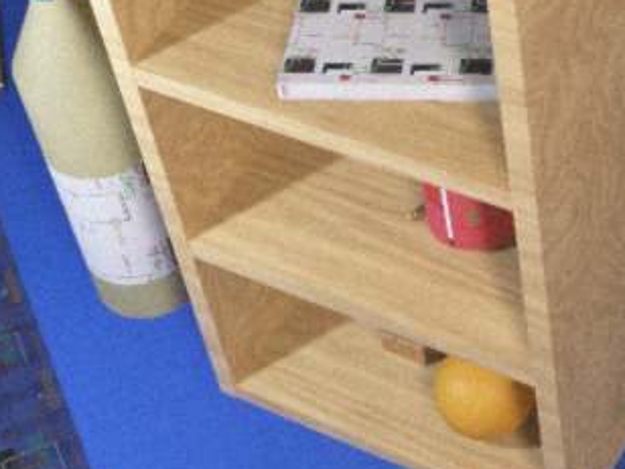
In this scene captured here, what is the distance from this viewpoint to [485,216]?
113.2 cm

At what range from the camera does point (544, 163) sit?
962mm

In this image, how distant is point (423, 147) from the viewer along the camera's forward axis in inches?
39.72

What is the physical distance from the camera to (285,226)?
1.20 meters

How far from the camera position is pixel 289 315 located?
1.36 meters

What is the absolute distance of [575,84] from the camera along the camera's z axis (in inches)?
37.95

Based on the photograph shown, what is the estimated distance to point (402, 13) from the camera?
1.07m

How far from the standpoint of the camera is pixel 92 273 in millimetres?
1390

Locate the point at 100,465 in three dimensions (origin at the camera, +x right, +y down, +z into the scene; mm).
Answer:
(-151, 165, 1316)

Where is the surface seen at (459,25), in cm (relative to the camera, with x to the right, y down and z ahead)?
(8.4, -12.0, 105.2)

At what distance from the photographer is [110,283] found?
4.522ft
